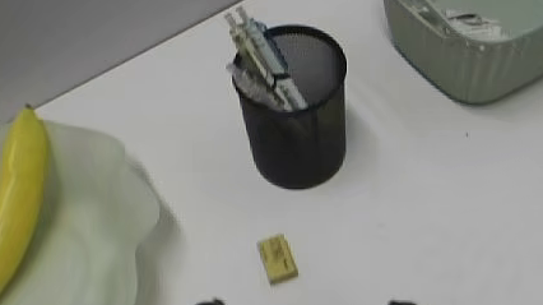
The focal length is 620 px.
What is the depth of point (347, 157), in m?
0.51
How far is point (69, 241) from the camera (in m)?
0.49
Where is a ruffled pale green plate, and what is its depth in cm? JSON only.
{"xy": [74, 287], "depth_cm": 46.8}
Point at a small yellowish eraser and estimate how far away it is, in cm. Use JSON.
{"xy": [275, 252], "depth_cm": 45.7}
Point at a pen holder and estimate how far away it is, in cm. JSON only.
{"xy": [297, 147], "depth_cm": 45.1}
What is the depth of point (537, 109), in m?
0.51
